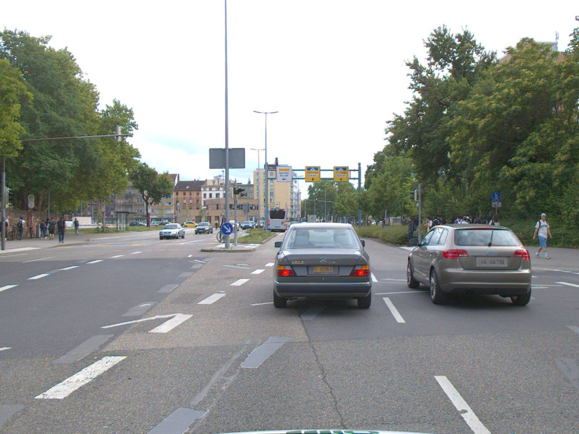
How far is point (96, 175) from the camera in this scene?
56829 mm

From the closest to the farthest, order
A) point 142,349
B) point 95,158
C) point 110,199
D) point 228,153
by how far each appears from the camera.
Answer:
point 142,349, point 228,153, point 95,158, point 110,199

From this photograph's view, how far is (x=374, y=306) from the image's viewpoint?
388 inches

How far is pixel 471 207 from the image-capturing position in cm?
4372

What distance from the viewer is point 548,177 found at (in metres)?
33.0

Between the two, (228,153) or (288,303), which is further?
(228,153)

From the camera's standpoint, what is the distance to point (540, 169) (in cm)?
3282

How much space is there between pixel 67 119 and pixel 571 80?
37936 mm

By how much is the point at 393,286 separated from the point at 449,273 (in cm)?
345

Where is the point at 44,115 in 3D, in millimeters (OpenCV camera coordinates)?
(-19803, -7847, 47624)

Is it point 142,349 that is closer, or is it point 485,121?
point 142,349

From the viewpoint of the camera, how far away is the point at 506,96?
3537cm

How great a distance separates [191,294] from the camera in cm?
1177

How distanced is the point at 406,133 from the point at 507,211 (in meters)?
17.1

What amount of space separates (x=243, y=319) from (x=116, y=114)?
183 feet

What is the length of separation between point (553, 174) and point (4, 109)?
29.2 meters

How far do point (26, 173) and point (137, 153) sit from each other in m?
18.1

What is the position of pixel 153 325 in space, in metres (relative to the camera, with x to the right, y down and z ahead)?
(-1.93, 1.48, 8.37)

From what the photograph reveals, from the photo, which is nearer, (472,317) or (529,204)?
(472,317)

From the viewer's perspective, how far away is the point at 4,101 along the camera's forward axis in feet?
100

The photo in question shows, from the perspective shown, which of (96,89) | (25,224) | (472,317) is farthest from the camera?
(96,89)

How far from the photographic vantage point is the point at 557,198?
104 ft

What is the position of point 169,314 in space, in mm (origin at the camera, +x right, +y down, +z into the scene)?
(-1896, 1471, 9312)
